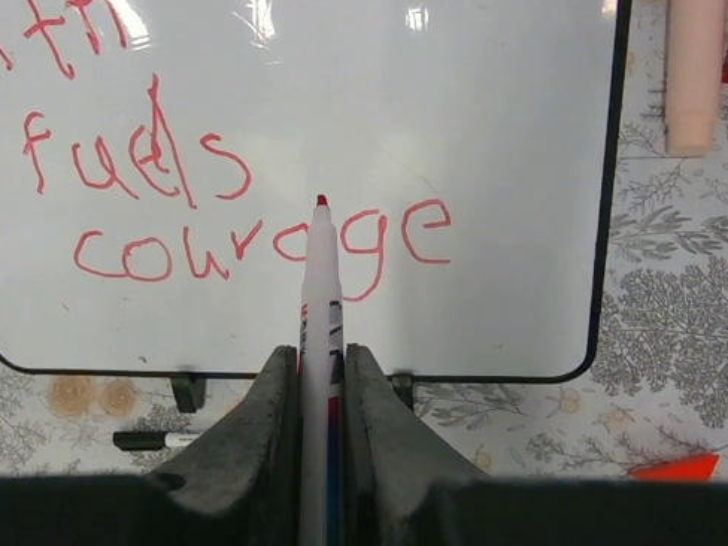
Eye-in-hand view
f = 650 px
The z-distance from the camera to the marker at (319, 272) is 16.0 centimetres.
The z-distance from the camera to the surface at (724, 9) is 43.7 centimetres.
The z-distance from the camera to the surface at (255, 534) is 6.4 centimetres.
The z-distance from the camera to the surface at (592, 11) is 28.4 centimetres.
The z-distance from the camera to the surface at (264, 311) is 40.2 centimetres.
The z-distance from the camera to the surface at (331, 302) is 15.3 centimetres.
